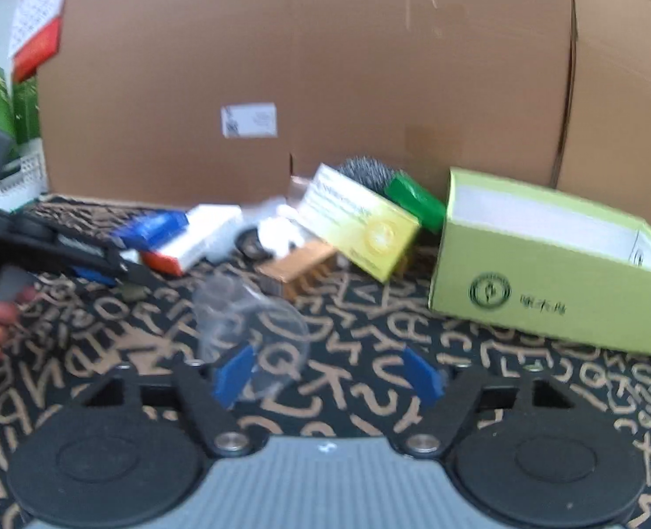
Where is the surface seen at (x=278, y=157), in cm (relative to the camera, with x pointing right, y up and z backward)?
(-6.4, 14.4, -42.2)

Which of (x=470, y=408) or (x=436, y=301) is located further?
(x=436, y=301)

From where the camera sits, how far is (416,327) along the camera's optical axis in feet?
0.849

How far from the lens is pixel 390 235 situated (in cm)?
30.4

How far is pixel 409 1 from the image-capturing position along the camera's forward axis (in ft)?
0.907

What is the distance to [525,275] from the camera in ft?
0.730

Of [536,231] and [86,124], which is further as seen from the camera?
[86,124]

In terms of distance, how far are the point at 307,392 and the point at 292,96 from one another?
34.6 centimetres

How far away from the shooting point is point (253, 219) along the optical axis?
0.397 metres

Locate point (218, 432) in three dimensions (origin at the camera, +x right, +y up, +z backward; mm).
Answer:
(-23, -35, -60)

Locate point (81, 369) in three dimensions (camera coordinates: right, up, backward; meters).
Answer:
(-0.185, -0.076, -0.188)

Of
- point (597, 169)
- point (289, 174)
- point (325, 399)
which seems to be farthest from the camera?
point (289, 174)

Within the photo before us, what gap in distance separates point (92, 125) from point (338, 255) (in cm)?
58.0

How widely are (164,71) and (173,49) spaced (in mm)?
39

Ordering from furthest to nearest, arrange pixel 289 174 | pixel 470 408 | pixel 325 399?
pixel 289 174, pixel 325 399, pixel 470 408

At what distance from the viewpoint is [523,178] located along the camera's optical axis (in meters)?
0.333

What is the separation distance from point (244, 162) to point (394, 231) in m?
0.253

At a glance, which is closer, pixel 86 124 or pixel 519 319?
pixel 519 319

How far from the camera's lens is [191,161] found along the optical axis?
1.527 ft

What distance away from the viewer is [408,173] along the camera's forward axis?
1.250ft

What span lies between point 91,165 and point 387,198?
612 mm

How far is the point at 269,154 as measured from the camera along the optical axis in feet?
1.391

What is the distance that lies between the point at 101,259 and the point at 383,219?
26.0 centimetres
